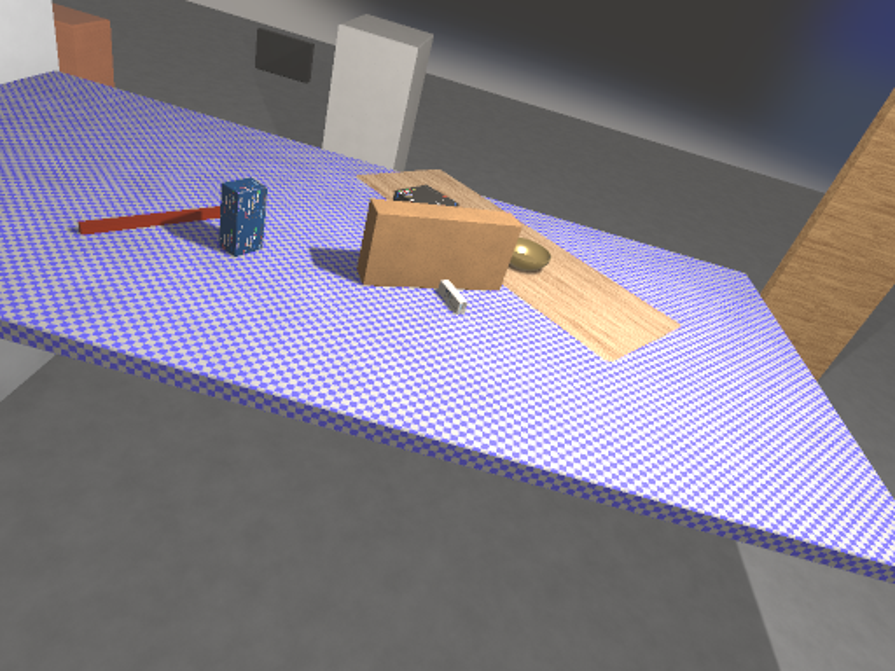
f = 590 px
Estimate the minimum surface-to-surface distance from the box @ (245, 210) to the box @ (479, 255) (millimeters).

133 millimetres

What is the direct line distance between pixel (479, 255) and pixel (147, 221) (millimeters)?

454 millimetres

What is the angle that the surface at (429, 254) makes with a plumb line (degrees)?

0°

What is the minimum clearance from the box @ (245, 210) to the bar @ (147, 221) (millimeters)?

66 millimetres

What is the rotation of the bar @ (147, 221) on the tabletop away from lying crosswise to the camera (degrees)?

44°

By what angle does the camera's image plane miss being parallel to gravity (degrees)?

34°

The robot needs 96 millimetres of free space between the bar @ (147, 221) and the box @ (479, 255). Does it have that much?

Yes

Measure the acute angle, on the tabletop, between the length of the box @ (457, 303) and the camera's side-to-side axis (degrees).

61°

